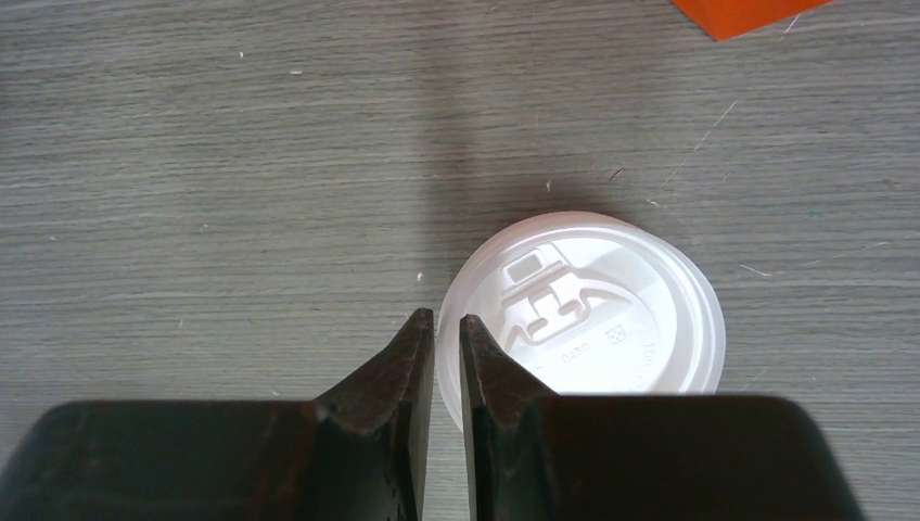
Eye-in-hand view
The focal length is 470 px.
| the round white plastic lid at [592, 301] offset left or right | right 5 centimetres |
